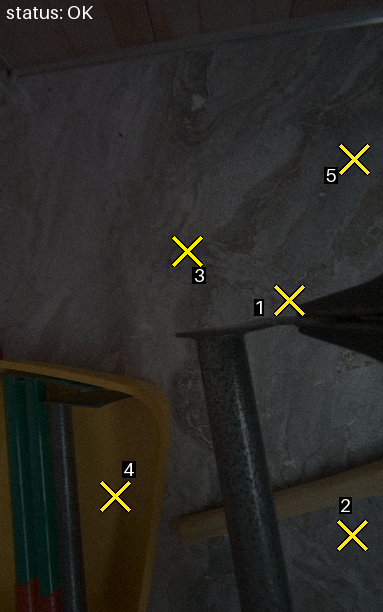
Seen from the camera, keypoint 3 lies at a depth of 27.8 centimetres.
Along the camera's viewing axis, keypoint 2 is 24.7 centimetres out.
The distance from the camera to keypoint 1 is 25.8 centimetres.
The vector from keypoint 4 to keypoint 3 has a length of 34.3 centimetres.
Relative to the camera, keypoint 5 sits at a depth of 24.6 centimetres.
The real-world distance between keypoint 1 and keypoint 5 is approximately 17.4 centimetres.
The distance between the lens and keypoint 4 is 29.3 centimetres.
